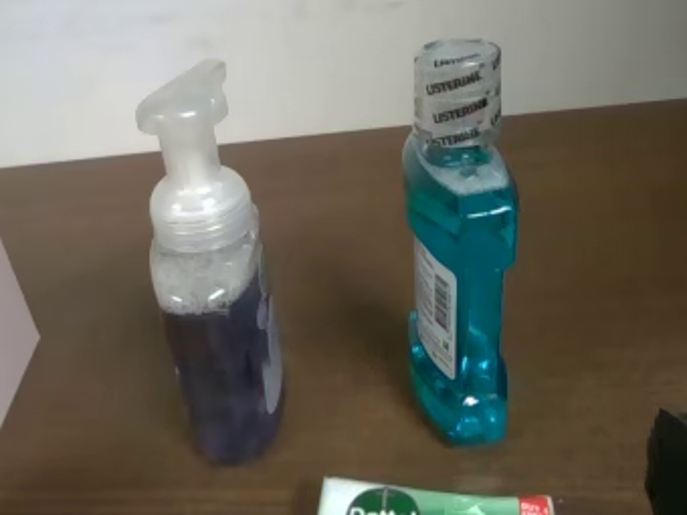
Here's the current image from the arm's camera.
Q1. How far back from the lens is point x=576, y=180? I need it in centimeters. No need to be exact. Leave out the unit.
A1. 51

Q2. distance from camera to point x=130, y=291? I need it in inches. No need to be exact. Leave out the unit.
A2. 17

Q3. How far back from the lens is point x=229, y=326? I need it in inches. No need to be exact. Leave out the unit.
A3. 10

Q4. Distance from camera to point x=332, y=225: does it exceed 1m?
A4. nope

